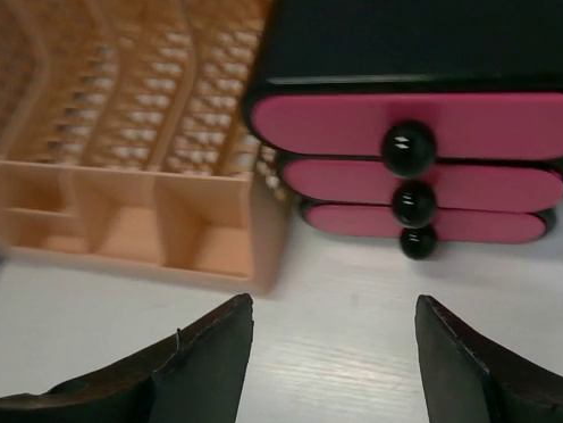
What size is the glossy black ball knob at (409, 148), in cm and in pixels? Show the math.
Physical size ≈ 2.9 cm
Edge pixels: (409, 122), (409, 177)
Size in pixels = 177 − 122 = 55 px
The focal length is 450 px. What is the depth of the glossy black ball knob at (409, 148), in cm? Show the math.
Depth = focal length × physical size ÷ size in pixels = 450 × 2.9 ÷ 55 = 23.7 cm
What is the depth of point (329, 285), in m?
0.38
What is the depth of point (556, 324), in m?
0.33
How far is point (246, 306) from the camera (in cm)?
14.2
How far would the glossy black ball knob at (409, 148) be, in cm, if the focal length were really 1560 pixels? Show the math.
Depth = focal length × physical size ÷ size in pixels = 1560 × 2.9 ÷ 55 = 82.3 cm
